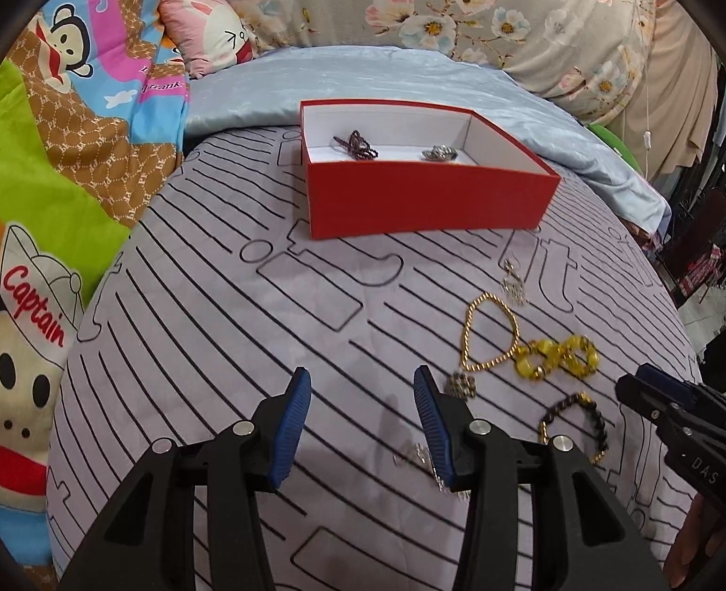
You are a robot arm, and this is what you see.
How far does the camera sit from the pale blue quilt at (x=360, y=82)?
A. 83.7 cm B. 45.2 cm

B.

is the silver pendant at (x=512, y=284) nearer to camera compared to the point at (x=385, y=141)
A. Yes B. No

A.

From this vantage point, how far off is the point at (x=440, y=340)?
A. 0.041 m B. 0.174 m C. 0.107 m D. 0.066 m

B.

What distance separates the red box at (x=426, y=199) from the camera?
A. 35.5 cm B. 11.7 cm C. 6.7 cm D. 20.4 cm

D.

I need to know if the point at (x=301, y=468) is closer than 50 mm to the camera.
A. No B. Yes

A.

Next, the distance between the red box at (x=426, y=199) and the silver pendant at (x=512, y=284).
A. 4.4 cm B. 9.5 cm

B.

